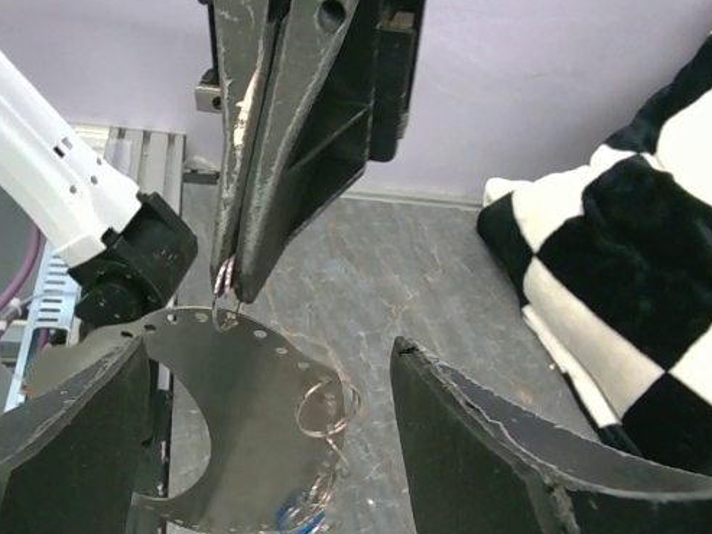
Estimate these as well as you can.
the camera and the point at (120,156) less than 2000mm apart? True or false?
True.
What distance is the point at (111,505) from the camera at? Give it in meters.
0.10m.
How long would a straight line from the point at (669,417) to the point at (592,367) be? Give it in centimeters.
8cm.
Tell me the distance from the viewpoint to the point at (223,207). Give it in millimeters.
172mm.
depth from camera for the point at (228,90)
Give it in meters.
0.17m.
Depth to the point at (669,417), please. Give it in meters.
0.57m.
